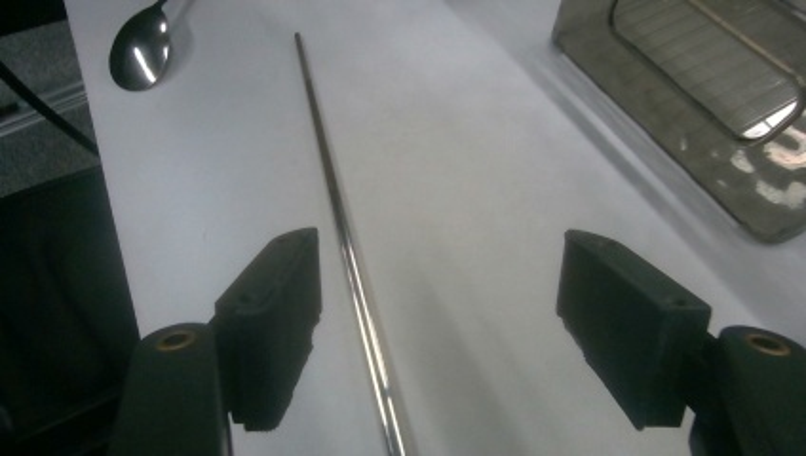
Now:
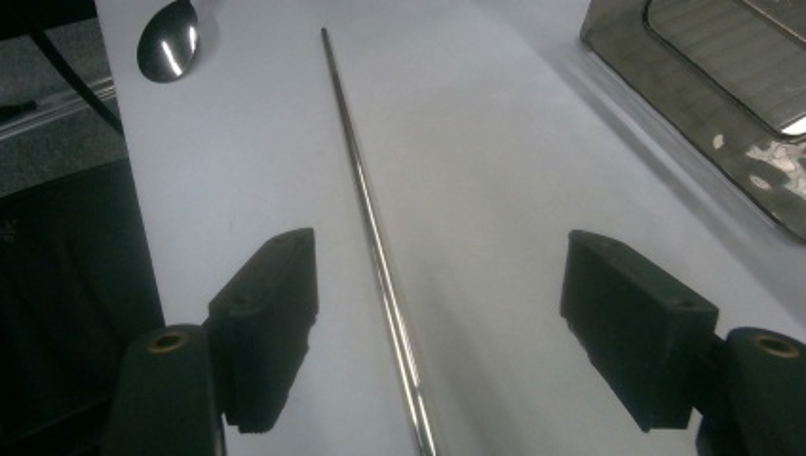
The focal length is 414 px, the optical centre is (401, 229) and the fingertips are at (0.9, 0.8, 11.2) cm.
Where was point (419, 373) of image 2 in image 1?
[388, 377]
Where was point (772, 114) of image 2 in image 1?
[732, 118]
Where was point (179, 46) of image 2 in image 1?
[152, 54]
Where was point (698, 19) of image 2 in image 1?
[662, 23]
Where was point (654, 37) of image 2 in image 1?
[620, 40]
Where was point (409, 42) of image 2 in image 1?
[383, 46]
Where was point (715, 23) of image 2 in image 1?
[678, 27]
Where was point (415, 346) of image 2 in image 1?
[385, 351]
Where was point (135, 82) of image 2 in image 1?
[108, 90]
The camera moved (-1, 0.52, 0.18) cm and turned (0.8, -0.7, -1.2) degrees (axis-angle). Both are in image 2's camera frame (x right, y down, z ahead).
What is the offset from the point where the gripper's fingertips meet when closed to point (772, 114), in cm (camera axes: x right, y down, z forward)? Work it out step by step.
Match in image 1: (732, 118)
Lens distortion: small
Corrected for the turn = (732, 118) rotated by (-0.8, 0.7, 1.2) degrees = (741, 130)
Shift in x = 741 - 772 = -31 px
Pixels from centre = 741 - 401 = 340 px
Depth = (focal length · move right - pixels from centre · move ahead) / shift = (414 · (-1) - 340 · 0.18) / (-31) = (-414 - 61.2) / (-31) = -475.2 / (-31) = 15.3 cm
Right of the camera ≈ 13.9 cm
Down from the camera ≈ -4.3 cm
Offset = (right, down, depth) - fingertips = (13.9, -4.3, 15.3) - (0.9, 0.8, 11.2) = (13.0, -5.1, 4.1) cm
Would the fingertips close on that exact spot? no
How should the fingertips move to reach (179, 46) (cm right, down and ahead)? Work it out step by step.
Match in image 1: (152, 54)
Lens distortion: small
Corrected for the turn = (152, 54) rotated by (-0.8, 0.7, 1.2) degrees = (164, 57)
Shift in x = 164 - 179 = -15 px
Pixels from centre = 164 - 401 = -237 px
Depth = (focal length · move right - pixels from centre · move ahead) / shift = (414 · (-1) - (-237) · 0.18) / (-15) = (-414 - (-42.66)) / (-15) = -371.34 / (-15) = 24.8 cm
Right of the camera ≈ -13.5 cm
Down from the camera ≈ -11.1 cm
Offset = (right, down, depth) - fingertips = (-13.5, -11.1, 24.8) - (0.9, 0.8, 11.2) = (-14.4, -11.9, 13.6) cm
Would the fingertips close on that exact spot? no
